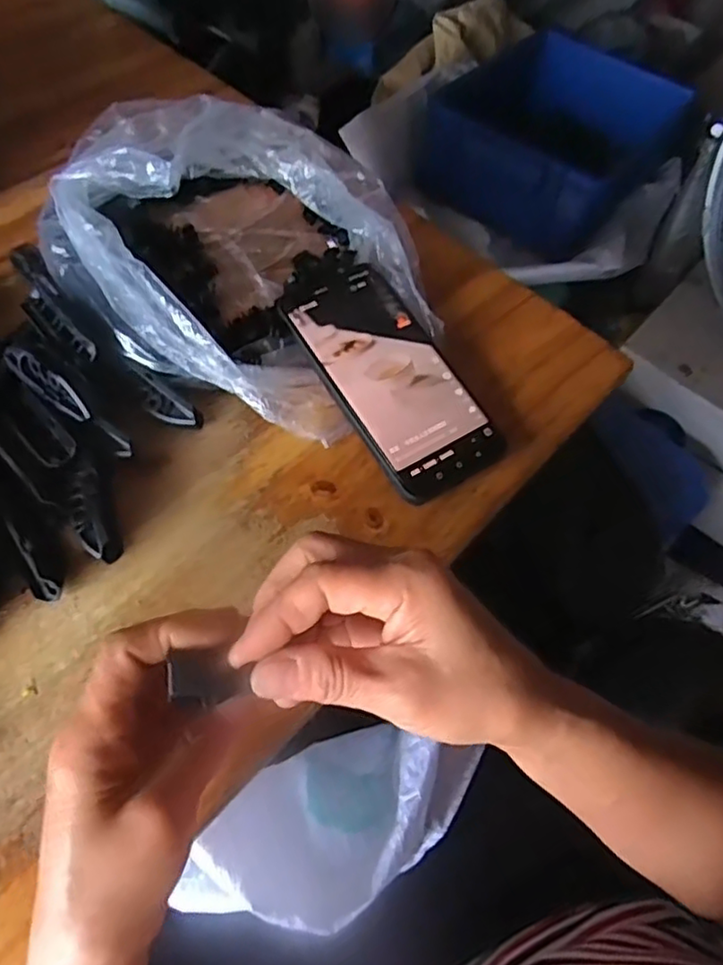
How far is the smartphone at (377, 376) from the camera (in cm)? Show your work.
Edges: (304, 259), (463, 482)
Real size across the view ≈ 17.5 cm
Apparent size = sqrt((463 - 304)^2 + (482 - 259)^2) = 274 px
Focal length ≈ 640 px
Depth = focal length * real size / apparent size = 640 * 17.5 / 274 = 40.9 cm
